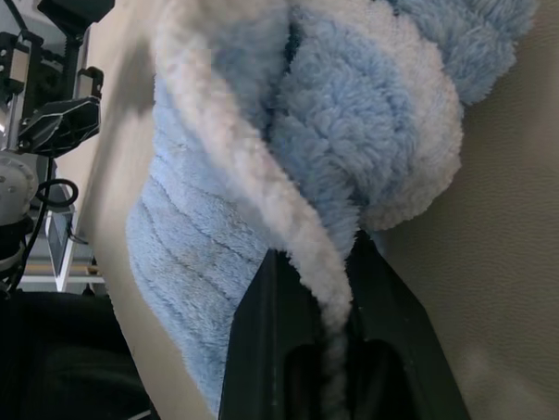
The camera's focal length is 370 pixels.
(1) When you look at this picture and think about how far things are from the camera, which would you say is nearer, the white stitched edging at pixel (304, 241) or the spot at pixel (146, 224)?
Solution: The white stitched edging at pixel (304, 241) is nearer the lens.
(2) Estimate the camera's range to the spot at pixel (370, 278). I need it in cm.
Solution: It's about 6.4 cm away.
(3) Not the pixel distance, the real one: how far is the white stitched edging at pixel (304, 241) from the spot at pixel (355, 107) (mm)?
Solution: Around 25 mm, point to point.
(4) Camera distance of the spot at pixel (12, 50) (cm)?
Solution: It's about 22.9 cm away.
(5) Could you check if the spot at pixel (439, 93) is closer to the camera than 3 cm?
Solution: no
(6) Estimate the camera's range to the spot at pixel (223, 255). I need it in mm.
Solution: Estimated at 92 mm.
